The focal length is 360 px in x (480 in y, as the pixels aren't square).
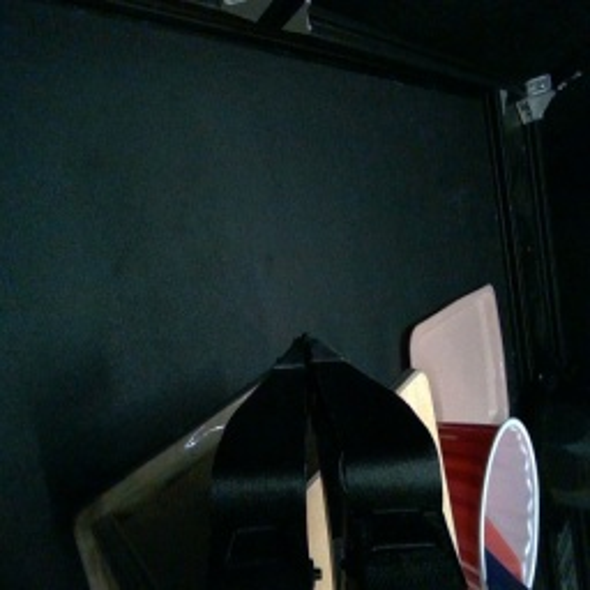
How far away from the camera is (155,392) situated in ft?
0.66

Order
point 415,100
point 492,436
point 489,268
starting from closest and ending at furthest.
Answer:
point 492,436
point 415,100
point 489,268

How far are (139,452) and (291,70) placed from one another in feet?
0.74

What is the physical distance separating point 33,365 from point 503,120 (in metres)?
0.60

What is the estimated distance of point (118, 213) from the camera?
7.61 inches

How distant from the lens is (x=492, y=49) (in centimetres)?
42.1

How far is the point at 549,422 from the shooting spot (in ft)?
1.71

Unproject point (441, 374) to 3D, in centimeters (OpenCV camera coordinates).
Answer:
(15.9, 6.5, 39.0)

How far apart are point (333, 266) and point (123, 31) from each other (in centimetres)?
18.5

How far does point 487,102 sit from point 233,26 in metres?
0.42

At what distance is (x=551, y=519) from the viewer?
55.7cm

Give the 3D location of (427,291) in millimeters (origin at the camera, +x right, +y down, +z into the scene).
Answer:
(142, -3, 385)

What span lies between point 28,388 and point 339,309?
210 millimetres

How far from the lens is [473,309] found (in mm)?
448

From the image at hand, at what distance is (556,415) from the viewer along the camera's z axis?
0.52 meters

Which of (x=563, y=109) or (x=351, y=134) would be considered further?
(x=563, y=109)

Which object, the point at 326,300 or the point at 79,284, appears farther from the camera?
the point at 326,300

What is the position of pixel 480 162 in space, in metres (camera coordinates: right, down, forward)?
(0.252, -0.136, 0.487)

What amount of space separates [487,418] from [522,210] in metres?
0.27

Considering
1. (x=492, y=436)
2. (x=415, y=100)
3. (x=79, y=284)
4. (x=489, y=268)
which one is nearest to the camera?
(x=79, y=284)

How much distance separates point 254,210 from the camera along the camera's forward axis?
0.818ft

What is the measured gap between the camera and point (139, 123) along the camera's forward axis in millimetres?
203

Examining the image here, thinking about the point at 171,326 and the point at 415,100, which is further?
the point at 415,100
